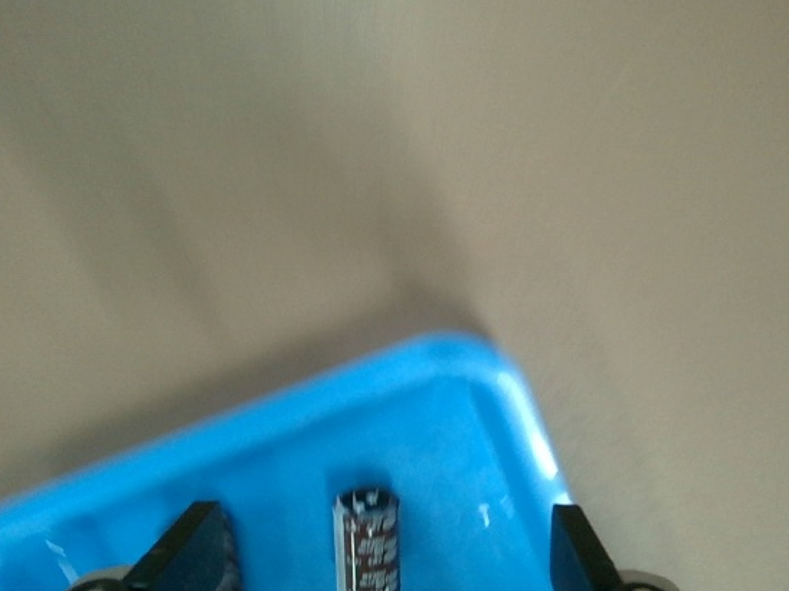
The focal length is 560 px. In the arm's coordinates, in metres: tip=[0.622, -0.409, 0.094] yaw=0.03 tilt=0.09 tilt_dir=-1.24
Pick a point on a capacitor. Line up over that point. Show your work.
Capacitor: pixel (369, 548)
Spot straight below the gripper: (394, 420)
Gap right in the image ≈ -0.013 m
Gap up in the image ≈ -0.051 m
Image right, in the arm's axes = (cos(yaw), sin(yaw)) = (cos(0.03), sin(0.03)) = (1.000, 0.030)
Image up, in the arm's axes = (-sin(yaw), cos(yaw)) = (-0.030, 1.000)
Move = gap right × image right + gap up × image up = -0.013 × (1.000, 0.030) + (-0.051) × (-0.030, 1.000) = (-0.011, -0.051) m
Target = tip + move = (0.622, -0.409) + (-0.011, -0.051) = (0.611, -0.460) m
Distance to move = √((-0.011)² + (-0.051)²) = 0.052 m
Lined up to begin with (within 0.02 m)? 0.052 ≥ 0.02, so no
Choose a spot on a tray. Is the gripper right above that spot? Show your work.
Tray: pixel (447, 404)
Spot straight below the gripper: (394, 420)
Gap right in the image ≈ 0.024 m
Gap up in the image ≈ 0.007 m
Image right, in the arm's axes = (cos(yaw), sin(yaw)) = (cos(0.03), sin(0.03)) = (1.000, 0.030)
Image up, in the arm's axes = (-sin(yaw), cos(yaw)) = (-0.030, 1.000)
Move = gap right × image right + gap up × image up = 0.024 × (1.000, 0.030) + 0.007 × (-0.030, 1.000) = (0.024, 0.008) m
Target = tip + move = (0.622, -0.409) + (0.024, 0.008) = (0.646, -0.401) m
Distance to move = √(0.024² + 0.008²) = 0.025 m
Lined up (within 0.02 m)? 0.025 ≥ 0.02, so no
